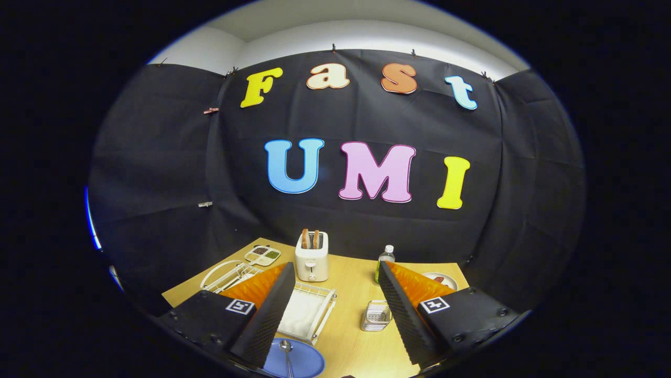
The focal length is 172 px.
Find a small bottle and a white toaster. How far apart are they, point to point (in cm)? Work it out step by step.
Small bottle: pixel (389, 255), depth ≈ 55.5 cm
White toaster: pixel (311, 257), depth ≈ 55.8 cm
Gap in the image plane ≈ 27.0 cm
Depth gap = 55.8 - 55.5 = 0.3 cm
Straight-line distance = sqrt(gap in the image plane^2 + depth gap^2) = sqrt(27.0^2 + 0.3^2) = 27.0 cm
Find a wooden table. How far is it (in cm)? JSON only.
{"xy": [356, 294], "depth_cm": 53.7}
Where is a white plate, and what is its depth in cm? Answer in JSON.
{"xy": [452, 283], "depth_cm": 50.4}
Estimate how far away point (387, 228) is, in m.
0.816
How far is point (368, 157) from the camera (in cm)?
76.1
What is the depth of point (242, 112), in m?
0.809
